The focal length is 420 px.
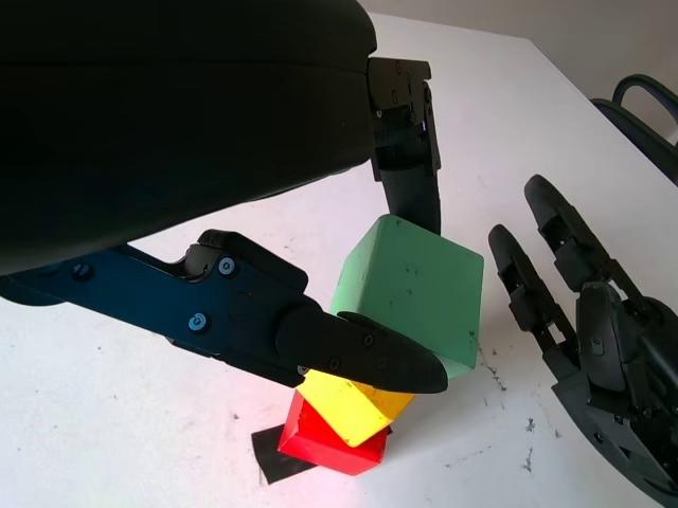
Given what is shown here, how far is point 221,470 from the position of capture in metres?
0.22

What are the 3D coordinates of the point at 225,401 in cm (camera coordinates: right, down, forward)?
(-6.5, 8.7, 23.8)

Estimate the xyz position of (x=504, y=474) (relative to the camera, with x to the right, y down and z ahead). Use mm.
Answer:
(104, 139, 255)

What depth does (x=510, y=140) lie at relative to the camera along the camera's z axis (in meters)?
0.47

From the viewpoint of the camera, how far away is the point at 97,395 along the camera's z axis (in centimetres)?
22.3

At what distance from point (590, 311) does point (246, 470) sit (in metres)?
0.20

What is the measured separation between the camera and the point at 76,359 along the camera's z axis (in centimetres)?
22.9

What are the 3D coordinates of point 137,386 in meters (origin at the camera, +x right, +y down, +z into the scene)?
(-0.112, 0.076, 0.230)

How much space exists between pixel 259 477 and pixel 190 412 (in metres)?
0.05

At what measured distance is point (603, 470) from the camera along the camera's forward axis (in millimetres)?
274

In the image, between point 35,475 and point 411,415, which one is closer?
point 35,475

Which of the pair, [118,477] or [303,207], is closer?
[118,477]

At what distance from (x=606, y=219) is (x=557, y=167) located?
0.08 metres

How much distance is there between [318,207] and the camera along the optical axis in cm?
32.4

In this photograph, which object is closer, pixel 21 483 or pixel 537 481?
pixel 21 483

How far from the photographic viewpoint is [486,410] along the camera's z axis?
0.904ft

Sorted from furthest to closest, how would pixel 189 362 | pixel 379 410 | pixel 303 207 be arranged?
pixel 303 207
pixel 189 362
pixel 379 410

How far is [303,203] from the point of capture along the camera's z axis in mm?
322

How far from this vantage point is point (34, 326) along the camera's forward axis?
0.758ft

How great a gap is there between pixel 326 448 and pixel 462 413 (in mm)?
109

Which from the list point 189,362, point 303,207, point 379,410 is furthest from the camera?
point 303,207

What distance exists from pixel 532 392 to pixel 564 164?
0.988 feet

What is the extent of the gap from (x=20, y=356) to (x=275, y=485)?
0.15 meters
